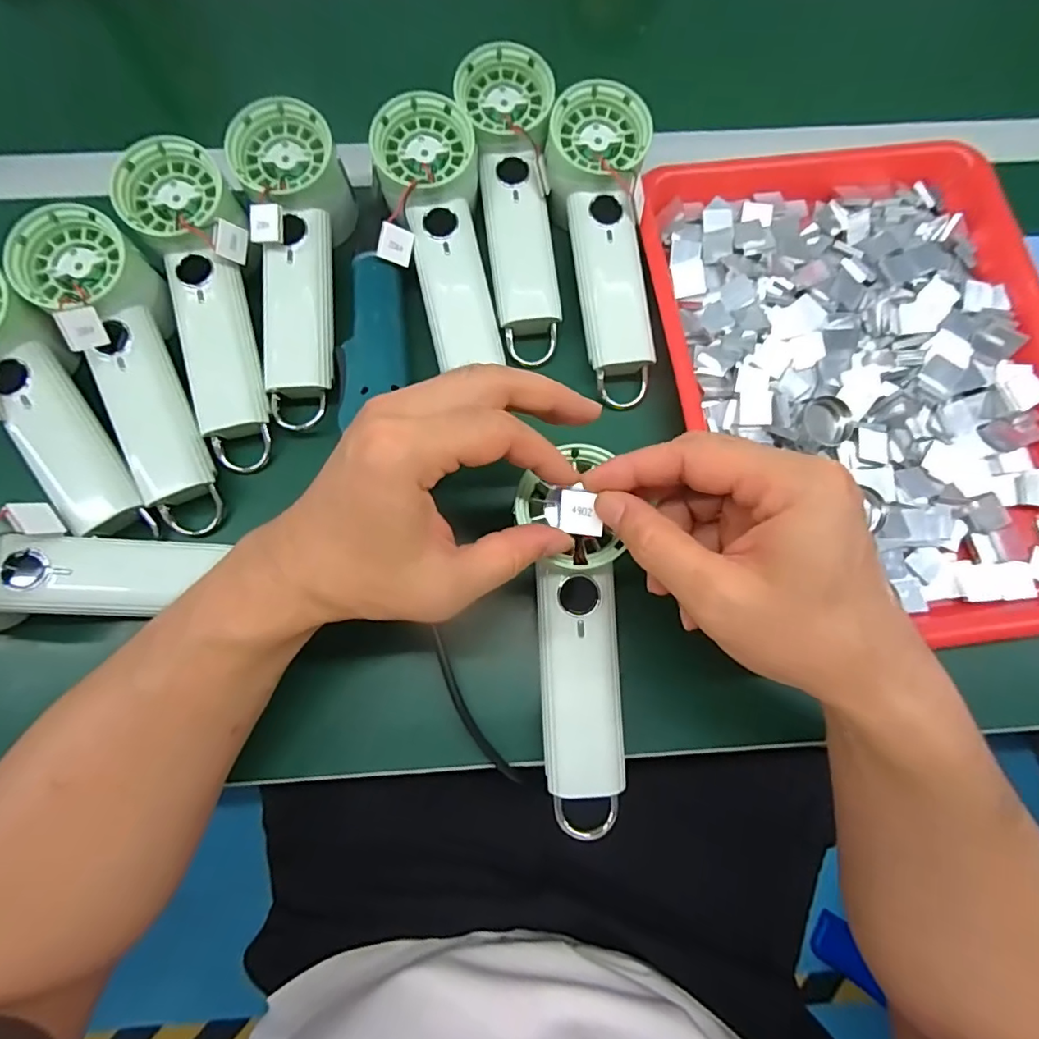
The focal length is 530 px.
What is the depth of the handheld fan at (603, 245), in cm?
33.9
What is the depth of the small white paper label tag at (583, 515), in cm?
24.4
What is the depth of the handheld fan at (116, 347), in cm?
30.5
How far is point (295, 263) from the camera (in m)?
0.313
